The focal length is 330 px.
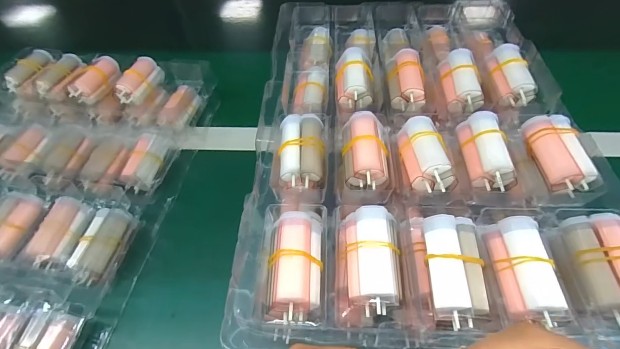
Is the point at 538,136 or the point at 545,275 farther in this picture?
the point at 538,136

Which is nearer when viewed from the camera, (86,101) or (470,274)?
(470,274)

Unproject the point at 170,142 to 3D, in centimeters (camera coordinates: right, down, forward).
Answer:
(-15.8, -3.6, 36.8)

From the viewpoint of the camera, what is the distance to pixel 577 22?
149.7 centimetres

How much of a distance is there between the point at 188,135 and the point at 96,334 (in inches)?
8.73

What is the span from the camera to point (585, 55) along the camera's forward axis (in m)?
1.562

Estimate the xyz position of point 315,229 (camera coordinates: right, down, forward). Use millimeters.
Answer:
(4, 40, 237)

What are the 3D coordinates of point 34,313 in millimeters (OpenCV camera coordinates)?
(-218, 110, 258)

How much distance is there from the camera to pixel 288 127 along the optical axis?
282 millimetres

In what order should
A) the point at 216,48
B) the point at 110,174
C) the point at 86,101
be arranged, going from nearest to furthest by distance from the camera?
1. the point at 110,174
2. the point at 86,101
3. the point at 216,48

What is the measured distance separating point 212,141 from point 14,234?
212 millimetres

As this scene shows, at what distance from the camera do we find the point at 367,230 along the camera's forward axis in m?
0.225

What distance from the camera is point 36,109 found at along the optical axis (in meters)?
0.413

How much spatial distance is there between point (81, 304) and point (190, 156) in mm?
187

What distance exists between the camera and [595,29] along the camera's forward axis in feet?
4.772

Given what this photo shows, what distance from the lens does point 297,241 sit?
0.219 metres

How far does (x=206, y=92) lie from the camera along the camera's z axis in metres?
0.421

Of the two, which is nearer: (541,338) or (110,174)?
(541,338)

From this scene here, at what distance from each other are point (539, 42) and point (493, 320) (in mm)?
1958

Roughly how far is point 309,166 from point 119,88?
0.879 feet

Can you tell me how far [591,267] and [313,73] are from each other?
0.977 ft

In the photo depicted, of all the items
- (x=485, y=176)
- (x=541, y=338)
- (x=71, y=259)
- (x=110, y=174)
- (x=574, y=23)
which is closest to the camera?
(x=541, y=338)

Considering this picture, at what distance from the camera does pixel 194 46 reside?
1.215m
